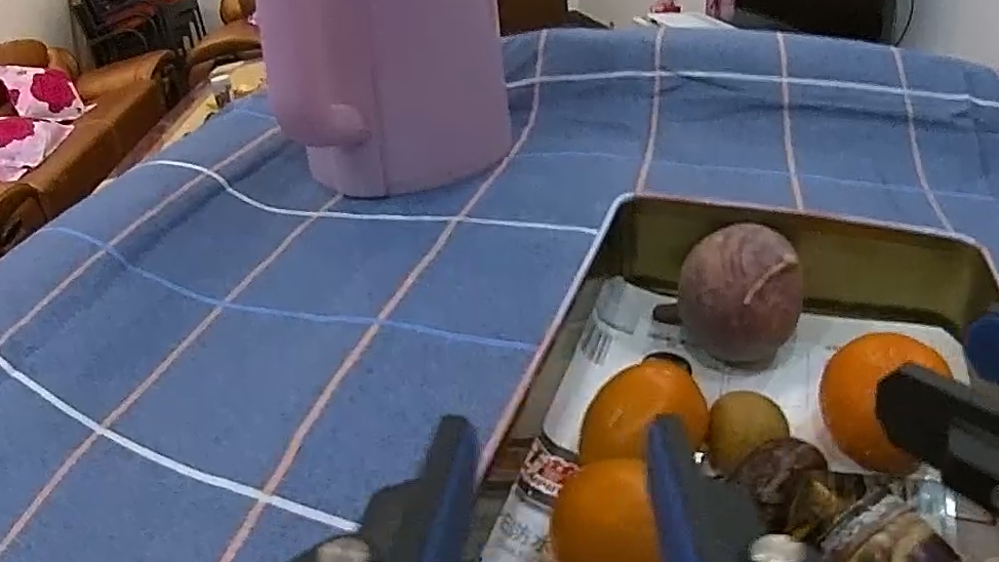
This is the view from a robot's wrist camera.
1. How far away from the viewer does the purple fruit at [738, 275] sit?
19.8 cm
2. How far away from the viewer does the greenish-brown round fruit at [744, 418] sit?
17.1 cm
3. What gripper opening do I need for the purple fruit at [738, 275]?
4.3 cm
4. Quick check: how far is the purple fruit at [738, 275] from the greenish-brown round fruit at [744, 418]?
4.9 cm
